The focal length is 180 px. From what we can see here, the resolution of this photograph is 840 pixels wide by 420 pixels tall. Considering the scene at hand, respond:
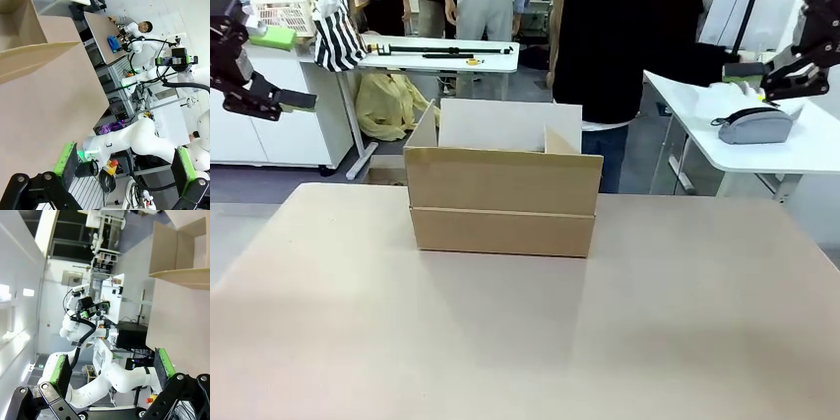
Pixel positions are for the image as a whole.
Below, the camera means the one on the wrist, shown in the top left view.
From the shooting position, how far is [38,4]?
2160 mm

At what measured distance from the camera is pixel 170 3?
284.8cm

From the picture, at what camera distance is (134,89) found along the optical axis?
208.2 centimetres

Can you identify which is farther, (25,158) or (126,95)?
(126,95)

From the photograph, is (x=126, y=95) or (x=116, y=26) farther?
(x=116, y=26)

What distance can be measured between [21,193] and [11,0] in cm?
60.3

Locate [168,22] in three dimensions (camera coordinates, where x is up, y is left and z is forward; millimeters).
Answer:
(1548, -1168, 3010)

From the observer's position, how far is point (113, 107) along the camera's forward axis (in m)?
2.174

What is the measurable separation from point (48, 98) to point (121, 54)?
1.848 m

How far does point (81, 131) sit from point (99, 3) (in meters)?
2.988

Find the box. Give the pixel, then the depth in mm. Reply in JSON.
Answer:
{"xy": [2, 36], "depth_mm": 518}

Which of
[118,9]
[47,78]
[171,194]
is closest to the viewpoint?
[47,78]

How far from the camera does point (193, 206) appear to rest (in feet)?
0.238

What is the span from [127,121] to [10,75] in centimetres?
188.8

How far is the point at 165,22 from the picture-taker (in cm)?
302.2

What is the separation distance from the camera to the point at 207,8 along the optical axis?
2.631m

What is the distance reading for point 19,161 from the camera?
469 mm

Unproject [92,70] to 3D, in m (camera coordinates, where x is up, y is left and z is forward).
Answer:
(0.205, 0.073, 1.068)
